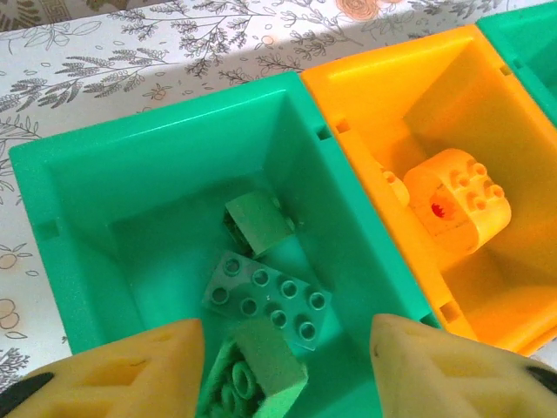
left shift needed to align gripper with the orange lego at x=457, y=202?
no
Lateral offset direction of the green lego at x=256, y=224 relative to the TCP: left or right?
Confirmed: left.
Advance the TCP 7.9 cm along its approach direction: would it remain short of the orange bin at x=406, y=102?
yes
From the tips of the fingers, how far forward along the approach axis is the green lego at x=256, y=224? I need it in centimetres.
Around 8.8 cm forward.
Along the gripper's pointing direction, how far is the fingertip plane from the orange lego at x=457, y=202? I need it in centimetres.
11.0 cm from the fingertips.
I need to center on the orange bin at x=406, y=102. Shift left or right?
My answer: right.
